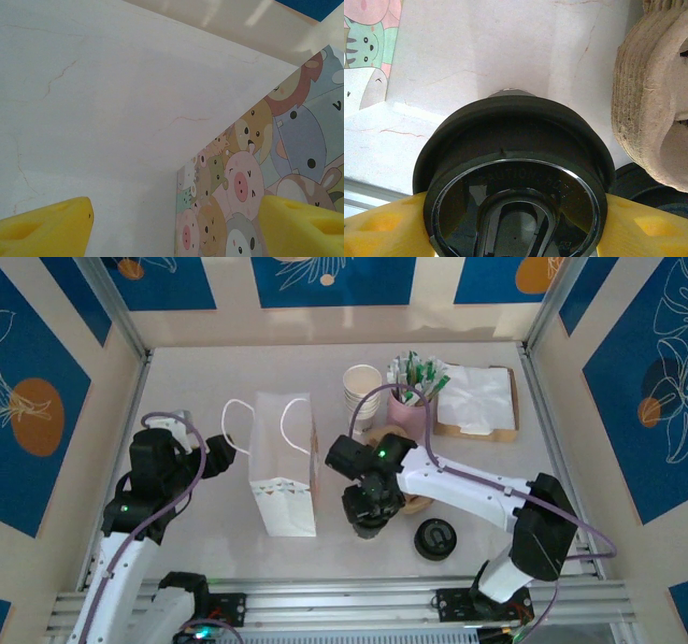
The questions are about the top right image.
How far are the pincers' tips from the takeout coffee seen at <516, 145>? 36 millimeters from the fingertips.
